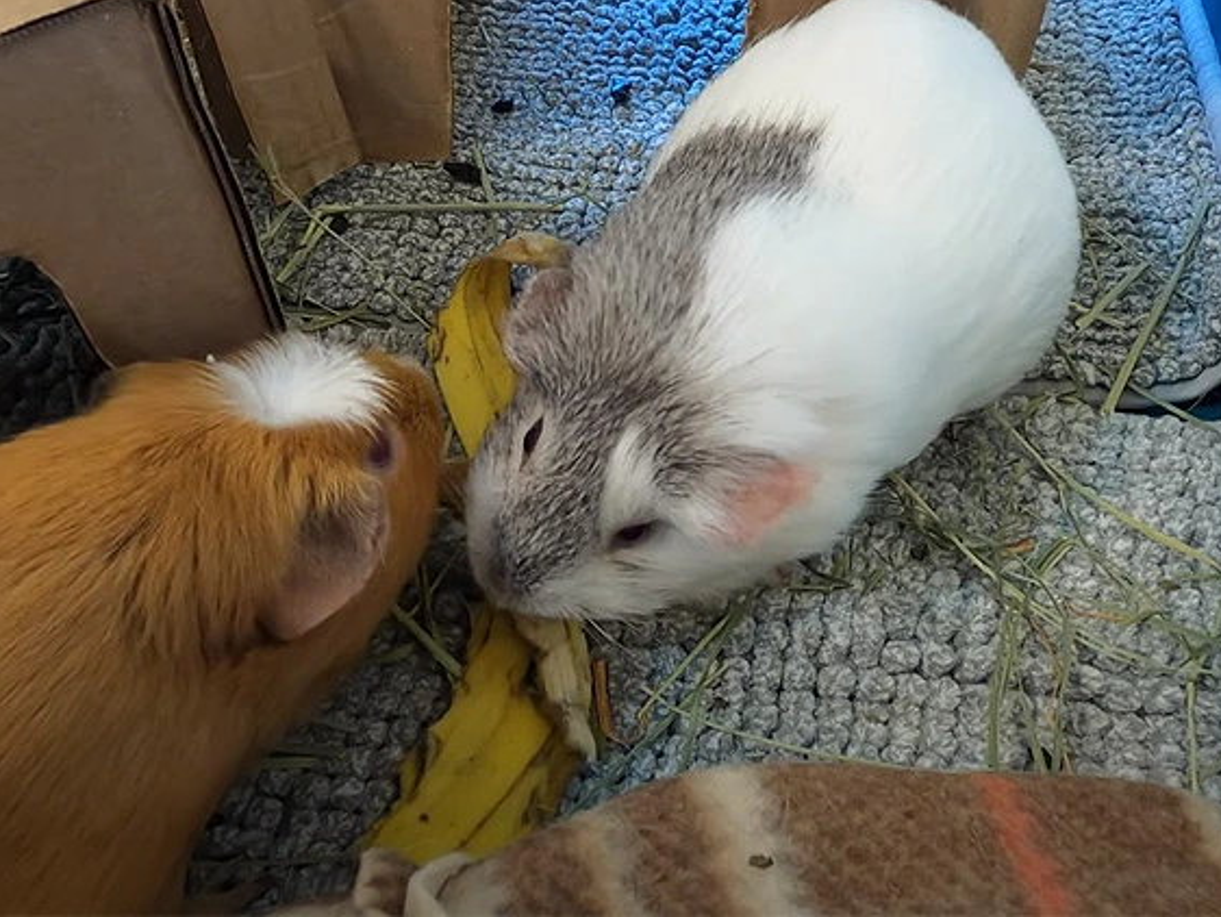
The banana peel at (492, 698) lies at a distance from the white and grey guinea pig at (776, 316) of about 123 millimetres.
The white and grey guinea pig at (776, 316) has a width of 96 millimetres.
